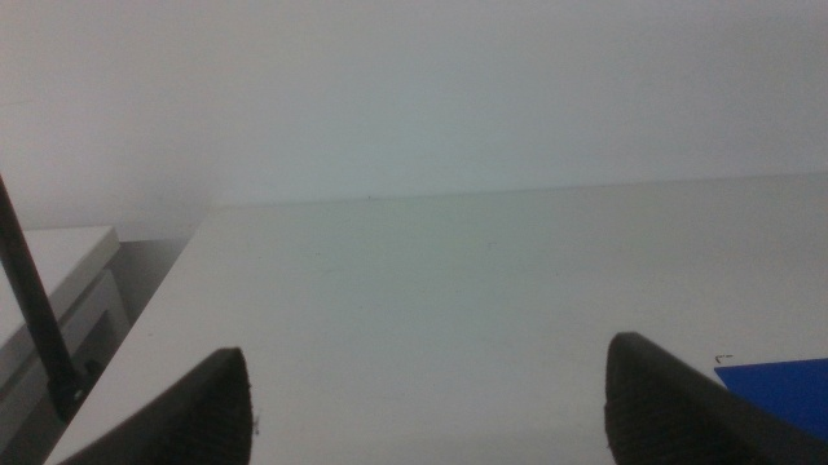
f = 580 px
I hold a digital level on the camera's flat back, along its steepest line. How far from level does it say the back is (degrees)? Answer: 64
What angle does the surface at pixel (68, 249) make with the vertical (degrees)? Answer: 89
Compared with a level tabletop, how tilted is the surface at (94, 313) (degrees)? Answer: 84
